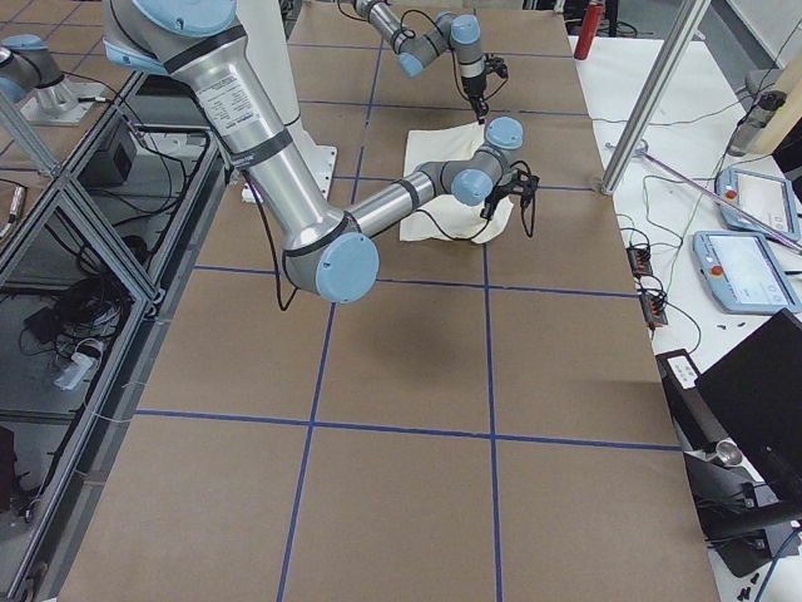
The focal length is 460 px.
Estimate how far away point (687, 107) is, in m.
1.881
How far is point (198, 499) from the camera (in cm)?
93.3
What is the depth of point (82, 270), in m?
2.136
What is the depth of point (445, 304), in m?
1.201
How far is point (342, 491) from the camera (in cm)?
93.8
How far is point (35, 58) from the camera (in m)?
1.553
